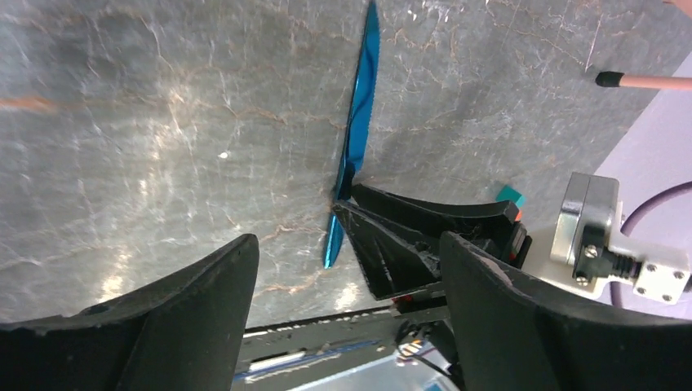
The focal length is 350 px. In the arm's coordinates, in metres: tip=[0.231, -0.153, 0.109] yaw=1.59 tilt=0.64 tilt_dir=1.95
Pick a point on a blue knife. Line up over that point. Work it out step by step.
Blue knife: at (366, 72)
Where the gripper would land: (251, 143)
Offset right in the image ≈ 0.084 m
Offset up in the image ≈ 0.026 m
Image right, in the arm's axes = (cos(yaw), sin(yaw)) = (cos(1.59), sin(1.59)) = (-0.019, 1.000)
Image up, in the arm's axes = (-sin(yaw), cos(yaw)) = (-1.000, -0.019)
Move = offset right × image right + offset up × image up = 0.084 × (-0.019, 1.000) + 0.026 × (-1.000, -0.019) = (-0.028, 0.084) m
Goal = tip + move = (0.231, -0.153) + (-0.028, 0.084) = (0.203, -0.069) m
Distance to move = √((-0.028)² + 0.084²) = 0.089 m
Already lined up (within 0.02 m)? 0.089 ≥ 0.02, so no
